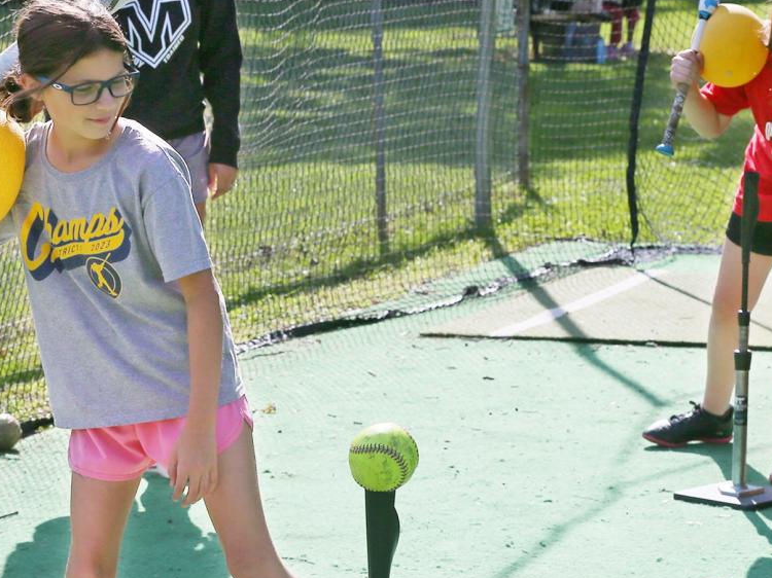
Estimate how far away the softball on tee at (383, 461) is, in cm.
283.8
